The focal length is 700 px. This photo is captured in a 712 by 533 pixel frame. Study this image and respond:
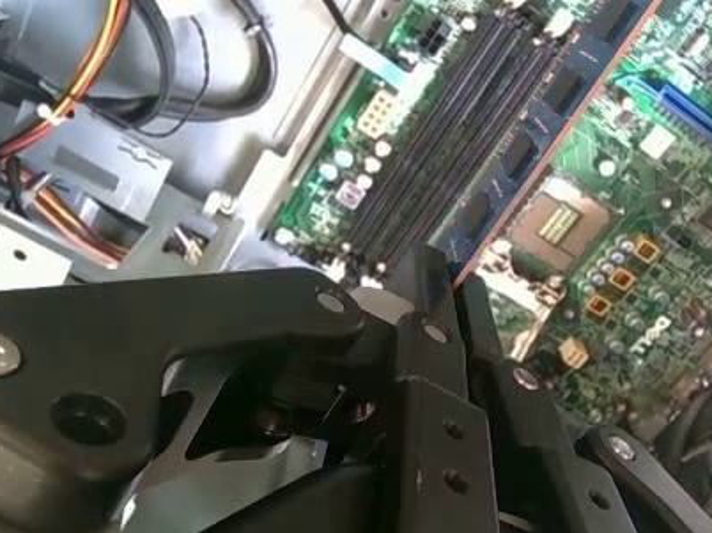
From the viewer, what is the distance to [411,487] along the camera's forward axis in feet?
0.249

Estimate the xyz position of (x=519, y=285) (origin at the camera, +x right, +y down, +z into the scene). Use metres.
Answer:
(0.084, 0.010, 0.353)

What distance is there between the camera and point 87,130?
293 mm

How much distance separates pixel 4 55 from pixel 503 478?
0.289 metres

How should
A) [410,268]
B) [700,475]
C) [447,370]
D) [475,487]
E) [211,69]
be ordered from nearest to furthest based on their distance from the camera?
[475,487] → [447,370] → [410,268] → [700,475] → [211,69]

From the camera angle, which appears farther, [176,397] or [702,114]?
[702,114]

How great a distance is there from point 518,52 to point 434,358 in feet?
0.757

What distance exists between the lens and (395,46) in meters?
0.311

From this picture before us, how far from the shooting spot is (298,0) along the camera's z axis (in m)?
0.320

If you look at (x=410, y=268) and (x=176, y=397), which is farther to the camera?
(x=410, y=268)

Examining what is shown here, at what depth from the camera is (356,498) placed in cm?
8.1

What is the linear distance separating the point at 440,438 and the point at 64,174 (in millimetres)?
259

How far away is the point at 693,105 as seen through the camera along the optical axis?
0.308 metres

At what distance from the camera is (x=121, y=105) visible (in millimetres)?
321

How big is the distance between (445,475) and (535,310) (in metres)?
0.288

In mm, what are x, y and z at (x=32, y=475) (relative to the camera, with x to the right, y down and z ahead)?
(-29, 19, 65)

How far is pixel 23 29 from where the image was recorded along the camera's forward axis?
333 millimetres

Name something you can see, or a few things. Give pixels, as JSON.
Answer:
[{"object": "ram", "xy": [565, 96]}]
